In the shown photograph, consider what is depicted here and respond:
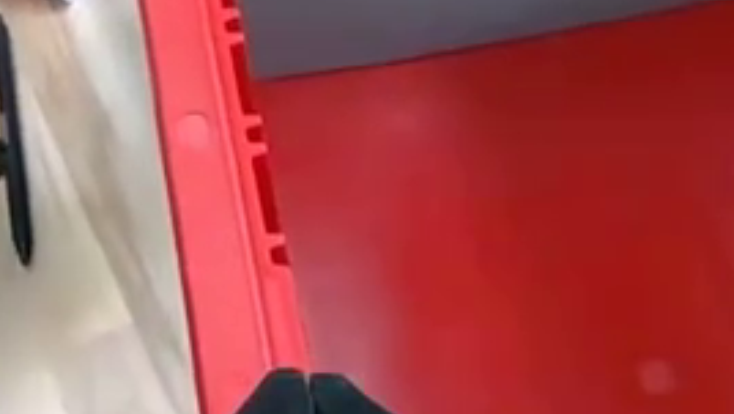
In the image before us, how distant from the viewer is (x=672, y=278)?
358 millimetres

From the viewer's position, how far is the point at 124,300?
1.314 feet

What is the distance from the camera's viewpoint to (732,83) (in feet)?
1.272

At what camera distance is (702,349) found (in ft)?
1.146

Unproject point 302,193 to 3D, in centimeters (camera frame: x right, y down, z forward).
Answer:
(-2.7, -0.5, 36.1)

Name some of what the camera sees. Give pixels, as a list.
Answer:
- thin dark pen [17,182]

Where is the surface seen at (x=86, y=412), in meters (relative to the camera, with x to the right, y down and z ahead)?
(-0.125, 0.091, 0.379)

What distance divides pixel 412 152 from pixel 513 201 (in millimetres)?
44

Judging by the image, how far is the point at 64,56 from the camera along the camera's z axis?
1.480 feet

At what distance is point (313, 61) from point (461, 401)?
0.476 feet

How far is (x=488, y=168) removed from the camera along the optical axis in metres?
0.370

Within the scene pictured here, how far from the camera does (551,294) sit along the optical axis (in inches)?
13.92

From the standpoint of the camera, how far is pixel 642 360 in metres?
0.347

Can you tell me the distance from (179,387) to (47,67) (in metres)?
0.185

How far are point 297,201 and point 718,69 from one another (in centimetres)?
17.9
